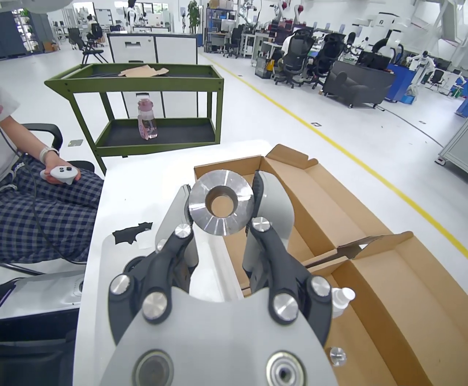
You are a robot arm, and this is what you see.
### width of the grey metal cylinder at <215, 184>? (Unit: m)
Approximately 0.040 m.

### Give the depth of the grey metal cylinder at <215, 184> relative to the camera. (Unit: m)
The camera is 0.112 m from the grey metal cylinder at <215, 184>.

